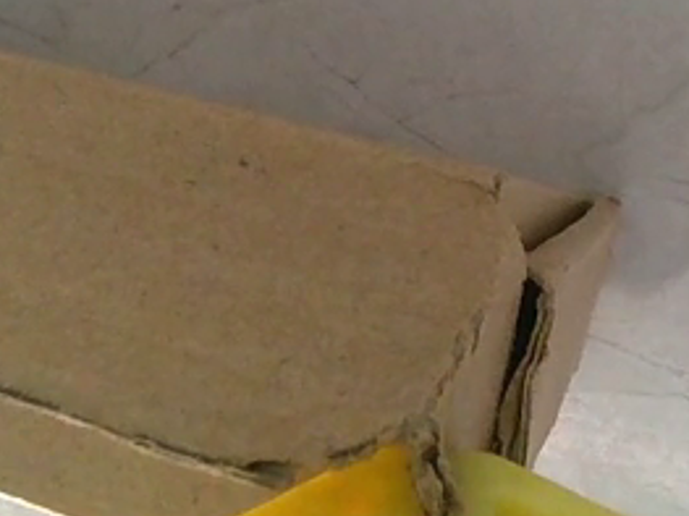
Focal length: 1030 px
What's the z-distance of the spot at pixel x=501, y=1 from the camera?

Around 22.7 cm

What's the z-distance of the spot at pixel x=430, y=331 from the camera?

Around 12.0 cm

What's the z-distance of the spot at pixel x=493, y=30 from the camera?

Around 22.9 cm

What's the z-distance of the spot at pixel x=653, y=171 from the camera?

Around 22.6 cm

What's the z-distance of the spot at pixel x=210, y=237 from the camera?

Around 13.3 cm

